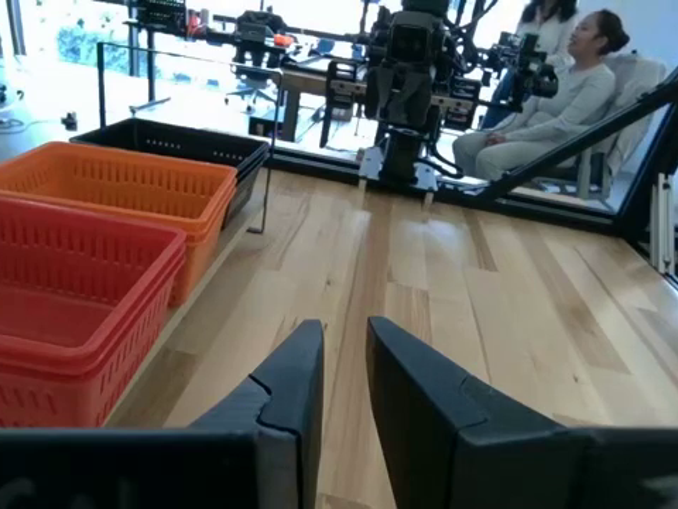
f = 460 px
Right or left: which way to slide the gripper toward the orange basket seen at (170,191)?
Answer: My answer: left.
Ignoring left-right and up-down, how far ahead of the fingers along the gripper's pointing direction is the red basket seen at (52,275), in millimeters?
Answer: It's 170 millimeters.
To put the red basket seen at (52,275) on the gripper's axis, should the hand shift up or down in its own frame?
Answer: Go down.
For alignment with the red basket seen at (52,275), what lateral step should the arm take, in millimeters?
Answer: From here, 168 millimeters to the left.
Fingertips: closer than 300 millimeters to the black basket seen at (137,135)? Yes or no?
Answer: no
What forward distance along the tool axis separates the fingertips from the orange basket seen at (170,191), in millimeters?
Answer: Looks like 269 millimeters.
